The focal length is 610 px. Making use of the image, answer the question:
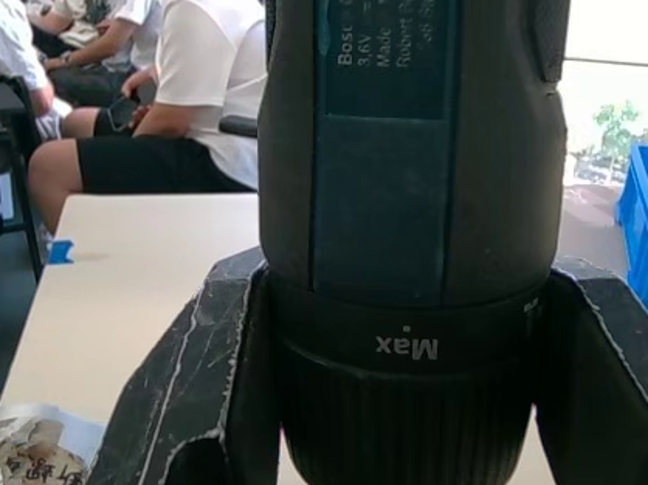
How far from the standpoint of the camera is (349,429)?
0.08 m

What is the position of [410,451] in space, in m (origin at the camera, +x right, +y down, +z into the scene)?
(0.011, 0.026, 0.078)

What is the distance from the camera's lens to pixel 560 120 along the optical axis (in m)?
0.07

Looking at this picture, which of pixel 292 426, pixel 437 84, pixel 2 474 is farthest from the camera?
pixel 2 474

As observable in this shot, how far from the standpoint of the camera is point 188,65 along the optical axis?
1.33m

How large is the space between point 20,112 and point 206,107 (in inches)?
17.20

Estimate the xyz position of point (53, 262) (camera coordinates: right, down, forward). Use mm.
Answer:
(-230, 16, 531)

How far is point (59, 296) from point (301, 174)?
46.9cm

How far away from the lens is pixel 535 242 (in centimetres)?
7.0

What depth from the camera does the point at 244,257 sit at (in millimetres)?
87

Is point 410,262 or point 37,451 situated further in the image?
point 37,451

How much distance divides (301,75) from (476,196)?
0.02m

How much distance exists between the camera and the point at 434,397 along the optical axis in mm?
74

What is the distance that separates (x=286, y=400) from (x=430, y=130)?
1.68 inches

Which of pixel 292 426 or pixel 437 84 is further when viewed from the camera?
pixel 292 426

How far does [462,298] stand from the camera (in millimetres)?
68

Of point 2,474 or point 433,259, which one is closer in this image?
point 433,259

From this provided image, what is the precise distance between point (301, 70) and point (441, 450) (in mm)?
50

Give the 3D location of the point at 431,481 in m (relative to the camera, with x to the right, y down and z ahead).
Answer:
(0.014, 0.031, 0.081)

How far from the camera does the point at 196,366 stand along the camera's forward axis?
0.07 m

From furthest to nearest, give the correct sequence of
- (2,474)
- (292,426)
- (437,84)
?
1. (2,474)
2. (292,426)
3. (437,84)

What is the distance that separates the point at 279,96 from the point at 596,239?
656 mm

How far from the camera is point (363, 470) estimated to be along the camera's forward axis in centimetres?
8.1
